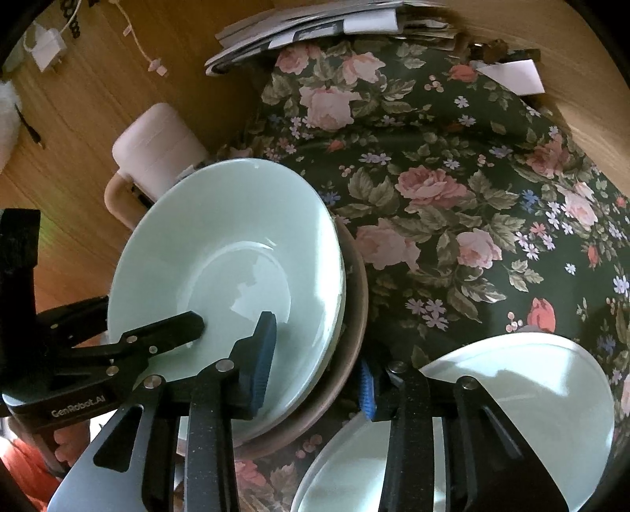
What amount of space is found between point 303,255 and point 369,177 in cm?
11.8

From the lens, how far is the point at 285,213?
12.5 cm

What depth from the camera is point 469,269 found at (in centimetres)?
13.3

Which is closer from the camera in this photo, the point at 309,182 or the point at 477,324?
the point at 477,324

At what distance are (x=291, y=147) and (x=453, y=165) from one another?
0.176 meters

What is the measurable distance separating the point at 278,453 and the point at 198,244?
0.483 ft

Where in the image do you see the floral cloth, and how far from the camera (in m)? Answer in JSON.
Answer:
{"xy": [453, 188], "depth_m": 0.165}

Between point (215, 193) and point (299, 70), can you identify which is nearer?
point (215, 193)

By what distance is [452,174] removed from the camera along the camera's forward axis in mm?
172

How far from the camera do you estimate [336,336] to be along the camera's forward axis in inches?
3.08

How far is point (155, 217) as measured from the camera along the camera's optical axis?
5.36 inches

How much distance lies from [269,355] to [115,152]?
236 mm

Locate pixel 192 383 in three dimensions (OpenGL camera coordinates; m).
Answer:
(-0.040, -0.043, -0.068)

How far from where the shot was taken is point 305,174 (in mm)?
228

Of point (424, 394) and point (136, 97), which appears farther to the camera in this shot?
point (136, 97)

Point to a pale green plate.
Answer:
(512, 394)

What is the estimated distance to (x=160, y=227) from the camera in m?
0.140

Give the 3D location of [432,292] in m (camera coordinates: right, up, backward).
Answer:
(0.077, -0.021, -0.136)

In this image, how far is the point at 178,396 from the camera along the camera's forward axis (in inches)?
2.41

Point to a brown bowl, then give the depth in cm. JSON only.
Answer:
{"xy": [354, 299], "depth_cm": 9.4}
